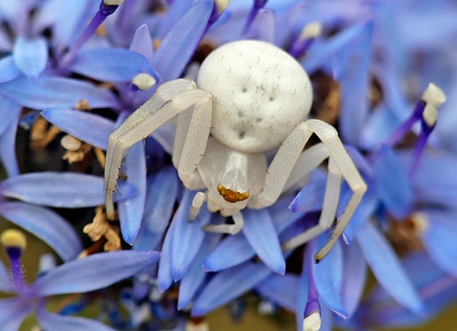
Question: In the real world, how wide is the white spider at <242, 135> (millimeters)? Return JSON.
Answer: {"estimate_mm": 13}

